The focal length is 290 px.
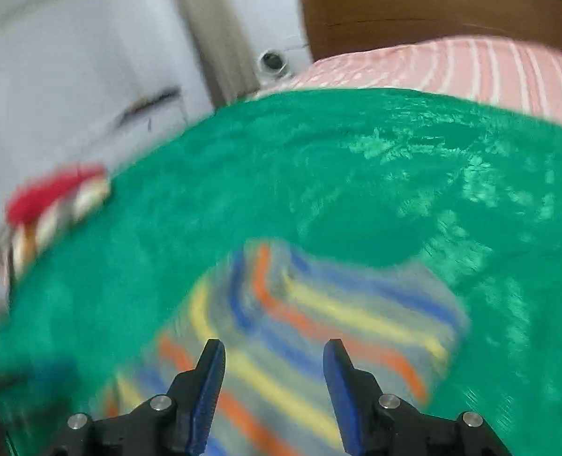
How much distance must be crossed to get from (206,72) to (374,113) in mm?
1863

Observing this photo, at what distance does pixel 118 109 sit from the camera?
2025 millimetres

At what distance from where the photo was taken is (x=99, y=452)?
0.051 metres

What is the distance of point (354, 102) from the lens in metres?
0.740

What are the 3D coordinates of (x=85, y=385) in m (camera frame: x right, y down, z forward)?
(-0.207, 0.158, 0.218)

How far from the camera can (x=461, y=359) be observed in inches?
6.47

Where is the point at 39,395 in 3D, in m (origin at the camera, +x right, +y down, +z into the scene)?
(-0.298, 0.191, 0.211)

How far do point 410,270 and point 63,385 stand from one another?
38.9 centimetres

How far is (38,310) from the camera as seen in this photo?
35.1cm

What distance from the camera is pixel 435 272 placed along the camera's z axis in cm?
23.7

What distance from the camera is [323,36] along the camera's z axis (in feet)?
4.823

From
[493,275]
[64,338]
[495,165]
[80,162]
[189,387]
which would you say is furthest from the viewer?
[80,162]

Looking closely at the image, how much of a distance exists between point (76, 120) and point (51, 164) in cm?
40.8

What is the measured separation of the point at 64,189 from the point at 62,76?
6.236 ft

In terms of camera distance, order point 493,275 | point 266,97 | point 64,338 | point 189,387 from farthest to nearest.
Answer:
point 266,97, point 64,338, point 493,275, point 189,387

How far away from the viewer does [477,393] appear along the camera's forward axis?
13.9cm

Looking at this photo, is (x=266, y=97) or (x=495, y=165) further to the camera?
(x=266, y=97)

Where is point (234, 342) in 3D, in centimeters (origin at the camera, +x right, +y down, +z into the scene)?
(-3.6, 9.0, 21.2)

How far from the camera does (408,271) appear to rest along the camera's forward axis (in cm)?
24.0

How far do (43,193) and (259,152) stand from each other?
21.84 inches

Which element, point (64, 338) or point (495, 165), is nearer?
point (64, 338)

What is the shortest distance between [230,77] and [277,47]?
1.412ft
